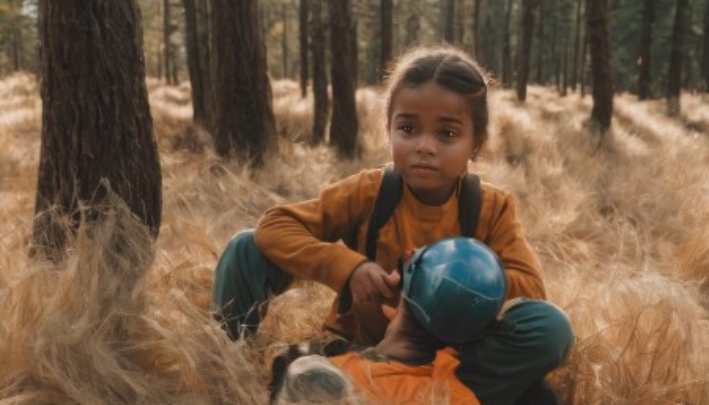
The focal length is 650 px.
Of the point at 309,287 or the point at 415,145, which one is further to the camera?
the point at 309,287

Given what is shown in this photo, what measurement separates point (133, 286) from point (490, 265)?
1272mm

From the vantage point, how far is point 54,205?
8.71 feet

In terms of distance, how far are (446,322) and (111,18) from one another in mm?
1937

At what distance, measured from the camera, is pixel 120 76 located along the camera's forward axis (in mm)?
2774

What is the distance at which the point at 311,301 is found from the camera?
9.02 feet

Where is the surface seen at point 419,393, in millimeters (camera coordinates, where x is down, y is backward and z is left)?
(510, -1711, -175)

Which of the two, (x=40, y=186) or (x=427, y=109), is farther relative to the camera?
(x=40, y=186)

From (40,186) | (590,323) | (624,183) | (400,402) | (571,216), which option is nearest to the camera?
(400,402)

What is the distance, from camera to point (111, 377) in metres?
1.79

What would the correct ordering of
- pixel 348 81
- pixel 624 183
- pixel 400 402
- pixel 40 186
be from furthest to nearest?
1. pixel 348 81
2. pixel 624 183
3. pixel 40 186
4. pixel 400 402

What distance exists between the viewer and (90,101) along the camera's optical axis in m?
2.73

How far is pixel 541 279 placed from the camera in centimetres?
213

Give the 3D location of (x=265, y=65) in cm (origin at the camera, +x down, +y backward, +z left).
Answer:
(-142, -679, 93)

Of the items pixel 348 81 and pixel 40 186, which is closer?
pixel 40 186

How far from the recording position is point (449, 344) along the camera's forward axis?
6.09 ft

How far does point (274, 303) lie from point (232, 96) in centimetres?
447

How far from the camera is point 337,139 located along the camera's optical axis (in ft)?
26.5

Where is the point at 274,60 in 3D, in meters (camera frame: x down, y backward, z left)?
(-11.40, -52.52, 6.40)

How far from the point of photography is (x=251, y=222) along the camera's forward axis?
13.8 ft

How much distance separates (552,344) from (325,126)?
7.92 meters

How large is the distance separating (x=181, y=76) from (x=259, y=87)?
55.7 metres

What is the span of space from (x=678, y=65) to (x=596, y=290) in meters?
14.9
